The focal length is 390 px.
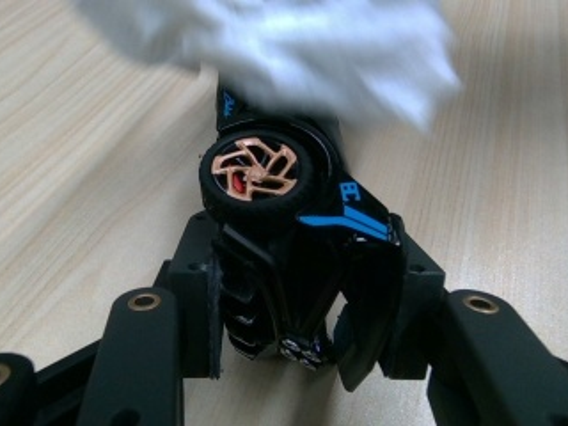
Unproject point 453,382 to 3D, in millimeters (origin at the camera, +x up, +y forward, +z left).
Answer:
(-29, 68, -29)

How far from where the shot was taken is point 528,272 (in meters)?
0.139

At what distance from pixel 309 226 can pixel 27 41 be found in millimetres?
238

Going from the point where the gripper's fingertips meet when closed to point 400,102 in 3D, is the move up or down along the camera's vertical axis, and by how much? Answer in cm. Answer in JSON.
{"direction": "up", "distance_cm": 3.1}

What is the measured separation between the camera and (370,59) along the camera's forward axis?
0.080 metres

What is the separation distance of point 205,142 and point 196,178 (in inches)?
0.85

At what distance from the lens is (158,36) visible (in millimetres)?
85

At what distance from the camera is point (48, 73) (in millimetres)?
200

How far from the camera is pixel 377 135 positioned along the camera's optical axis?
0.583 ft

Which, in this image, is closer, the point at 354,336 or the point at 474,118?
the point at 354,336

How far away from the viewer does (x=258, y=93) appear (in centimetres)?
7.0

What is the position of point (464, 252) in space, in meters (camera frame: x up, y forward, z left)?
(-0.014, 0.142, -0.064)

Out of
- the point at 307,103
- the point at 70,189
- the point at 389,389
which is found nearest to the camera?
the point at 307,103

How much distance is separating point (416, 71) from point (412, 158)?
0.092 metres

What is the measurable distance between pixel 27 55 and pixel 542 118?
273mm

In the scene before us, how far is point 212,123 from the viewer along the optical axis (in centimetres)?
17.9

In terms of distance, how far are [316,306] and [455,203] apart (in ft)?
0.323

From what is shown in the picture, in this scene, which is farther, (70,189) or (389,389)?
(70,189)

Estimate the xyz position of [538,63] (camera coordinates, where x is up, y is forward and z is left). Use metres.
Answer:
(0.080, 0.215, -0.135)

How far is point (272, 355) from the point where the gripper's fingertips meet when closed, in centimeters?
3.6

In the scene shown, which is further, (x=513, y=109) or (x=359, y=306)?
(x=513, y=109)

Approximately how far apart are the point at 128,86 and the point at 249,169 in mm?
143

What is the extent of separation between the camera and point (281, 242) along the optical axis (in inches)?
3.15

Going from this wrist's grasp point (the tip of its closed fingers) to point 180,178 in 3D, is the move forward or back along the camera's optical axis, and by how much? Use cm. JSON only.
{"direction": "forward", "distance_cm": 4.5}

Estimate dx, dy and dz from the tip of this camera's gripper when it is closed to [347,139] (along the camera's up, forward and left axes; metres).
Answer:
(0.041, 0.061, -0.027)

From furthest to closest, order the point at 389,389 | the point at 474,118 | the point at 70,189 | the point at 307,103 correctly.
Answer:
the point at 474,118 → the point at 70,189 → the point at 389,389 → the point at 307,103

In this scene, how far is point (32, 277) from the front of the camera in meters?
0.129
